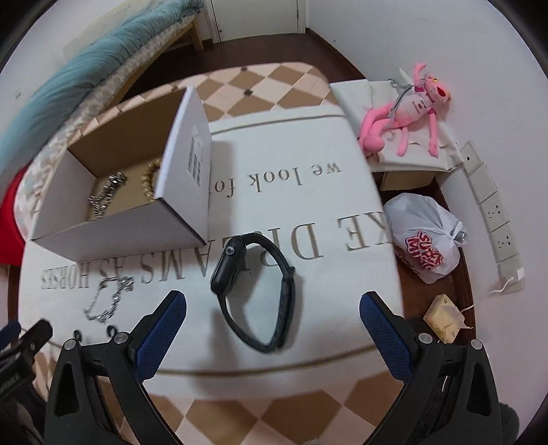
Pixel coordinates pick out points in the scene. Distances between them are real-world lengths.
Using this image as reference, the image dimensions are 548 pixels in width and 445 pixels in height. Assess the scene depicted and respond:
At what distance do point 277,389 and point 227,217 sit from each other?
13.6 cm

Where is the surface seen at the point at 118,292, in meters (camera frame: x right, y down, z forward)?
(-0.139, 0.054, 0.148)

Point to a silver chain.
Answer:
(108,298)

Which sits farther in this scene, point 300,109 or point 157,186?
point 300,109

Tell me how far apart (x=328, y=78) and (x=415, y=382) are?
1.393 metres

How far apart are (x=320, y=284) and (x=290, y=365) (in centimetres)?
6.1

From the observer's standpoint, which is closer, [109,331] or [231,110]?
[109,331]

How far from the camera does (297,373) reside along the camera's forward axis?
0.120m

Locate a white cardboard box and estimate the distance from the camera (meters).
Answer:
[113, 226], 0.107 meters

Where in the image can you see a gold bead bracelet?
(149,181)

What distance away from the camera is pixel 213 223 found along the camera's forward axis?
6.55 inches

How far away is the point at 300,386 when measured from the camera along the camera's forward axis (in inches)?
4.58

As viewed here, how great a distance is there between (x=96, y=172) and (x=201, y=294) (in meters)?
0.218

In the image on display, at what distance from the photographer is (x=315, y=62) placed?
108.8 cm

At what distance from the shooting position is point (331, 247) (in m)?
0.152

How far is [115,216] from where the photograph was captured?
0.097m

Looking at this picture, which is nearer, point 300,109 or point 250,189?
point 250,189

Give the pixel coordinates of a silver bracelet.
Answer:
(108, 193)

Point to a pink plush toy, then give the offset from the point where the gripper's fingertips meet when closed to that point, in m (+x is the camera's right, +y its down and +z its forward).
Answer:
[408, 110], offset (0.422, -0.418, 0.344)

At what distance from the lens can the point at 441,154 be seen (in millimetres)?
470

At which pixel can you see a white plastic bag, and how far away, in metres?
[425, 236], 0.428 metres

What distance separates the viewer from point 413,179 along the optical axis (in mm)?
529

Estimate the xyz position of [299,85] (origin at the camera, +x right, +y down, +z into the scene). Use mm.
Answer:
(38, -200, 235)
